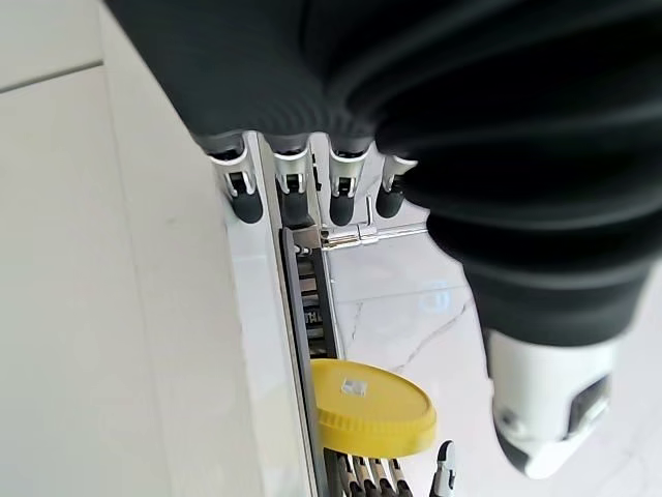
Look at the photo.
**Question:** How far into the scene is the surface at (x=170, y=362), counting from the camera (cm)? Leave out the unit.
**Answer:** 14.7

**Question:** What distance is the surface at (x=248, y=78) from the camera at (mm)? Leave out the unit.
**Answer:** 67

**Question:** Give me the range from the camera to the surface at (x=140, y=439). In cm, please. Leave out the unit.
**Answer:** 17.4

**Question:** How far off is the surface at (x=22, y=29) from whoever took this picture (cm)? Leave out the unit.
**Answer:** 17.2

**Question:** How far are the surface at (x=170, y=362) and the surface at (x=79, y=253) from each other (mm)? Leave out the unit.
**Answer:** 87

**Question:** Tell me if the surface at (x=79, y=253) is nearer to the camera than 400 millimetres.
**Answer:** yes

